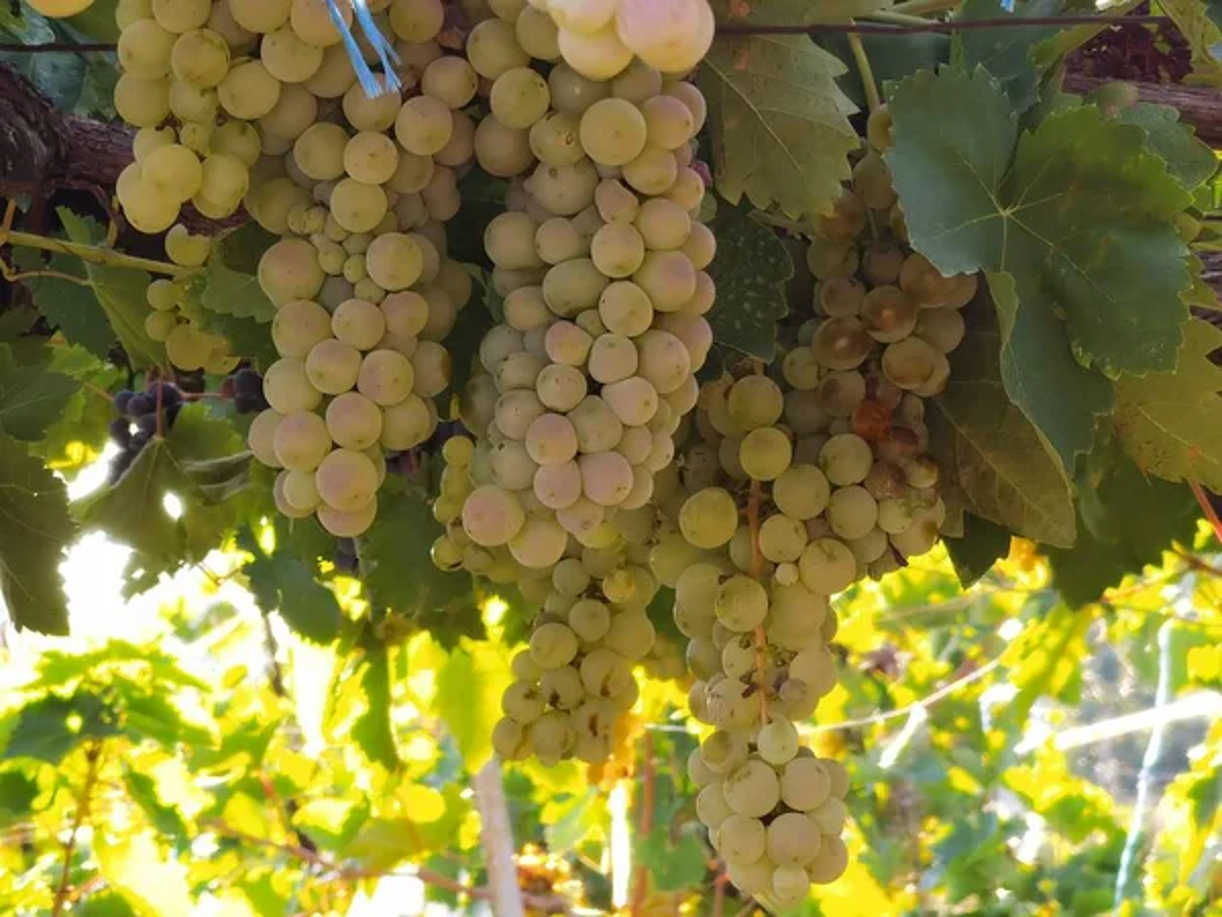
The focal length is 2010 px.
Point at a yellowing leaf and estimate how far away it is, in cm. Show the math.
Pixel: (779, 121)
Endpoints: (750, 35), (809, 214)
Span in the image = sqrt((809 - 750)**2 + (214 - 35)**2) = 188 px
True span ~ 5.9 cm
Distance from the camera = focal length * true span / span in the image = 2010 * 5.9 / 188 = 63.1 cm
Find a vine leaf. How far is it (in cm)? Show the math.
Pixel: (1047, 239)
Endpoints: (941, 72), (1133, 369)
Span in the image = sqrt((1133 - 941)**2 + (369 - 72)**2) = 354 px
True span ~ 11.3 cm
Distance from the camera = focal length * true span / span in the image = 2010 * 11.3 / 354 = 64.2 cm
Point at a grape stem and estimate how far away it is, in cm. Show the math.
Pixel: (756, 577)
Endpoints: (754, 481), (764, 722)
Span in the image = sqrt((764 - 754)**2 + (722 - 481)**2) = 241 px
True span ~ 8.0 cm
Distance from the camera = focal length * true span / span in the image = 2010 * 8.0 / 241 = 66.7 cm
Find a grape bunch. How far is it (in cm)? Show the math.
Pixel: (805, 526)
Endpoints: (732, 875), (884, 111)
Span in the image = sqrt((884 - 732)**2 + (875 - 111)**2) = 779 px
True span ~ 25.8 cm
Distance from the camera = focal length * true span / span in the image = 2010 * 25.8 / 779 = 66.6 cm
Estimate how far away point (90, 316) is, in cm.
82.1
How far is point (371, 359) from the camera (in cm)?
57.1
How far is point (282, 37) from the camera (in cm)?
56.0
